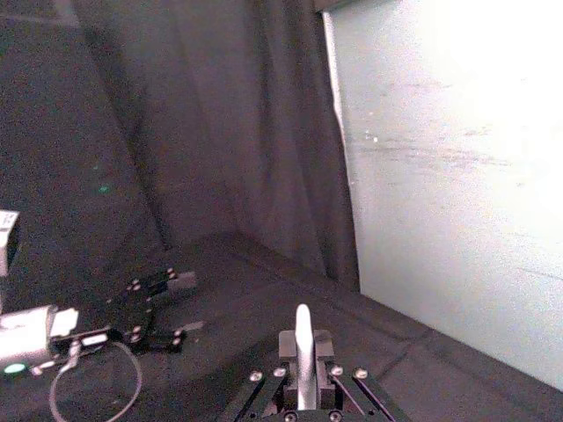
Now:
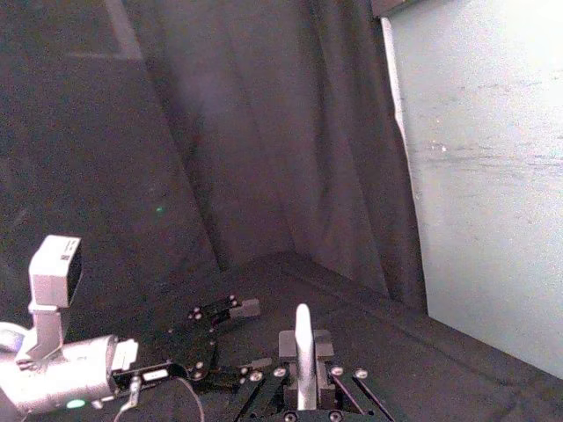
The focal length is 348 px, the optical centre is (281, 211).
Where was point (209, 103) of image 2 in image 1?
[154, 83]
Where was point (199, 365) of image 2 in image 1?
[136, 329]
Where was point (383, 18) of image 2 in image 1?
[325, 13]
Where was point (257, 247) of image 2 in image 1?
[201, 226]
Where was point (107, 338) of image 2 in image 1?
[46, 308]
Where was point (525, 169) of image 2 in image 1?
[439, 161]
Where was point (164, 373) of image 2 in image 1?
[103, 337]
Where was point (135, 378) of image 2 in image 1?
[75, 343]
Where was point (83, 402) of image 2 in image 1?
[21, 366]
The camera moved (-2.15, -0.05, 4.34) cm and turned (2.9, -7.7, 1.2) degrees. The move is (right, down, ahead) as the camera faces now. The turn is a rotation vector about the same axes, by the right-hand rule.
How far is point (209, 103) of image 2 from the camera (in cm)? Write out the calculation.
In image 1: (154, 83)
Lens distortion: small
Corrected for the turn = (154, 83) rotated by (-2.9, 7.7, -1.2) degrees = (204, 109)
Parallax in y = 109 − 103 = 6 px, too small to triangulate
Depth by eye ≈ 71.7 cm
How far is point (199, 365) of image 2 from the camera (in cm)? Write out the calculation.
In image 1: (136, 329)
Lens distortion: small
Corrected for the turn = (136, 329) rotated by (-2.9, 7.7, -1.2) degrees = (189, 346)
Parallax in y = 346 − 365 = -19 px
Pixels from centre = 346 − 211 = 135 px
Depth = (focal length × move down − pixels from centre × move ahead) ÷ parallax = (348 × (-0.05) − 135 × 4.34) ÷ (-19) = (-17.4 − 585.9) ÷ (-19) = -603.3 ÷ (-19) = 31.8 cm
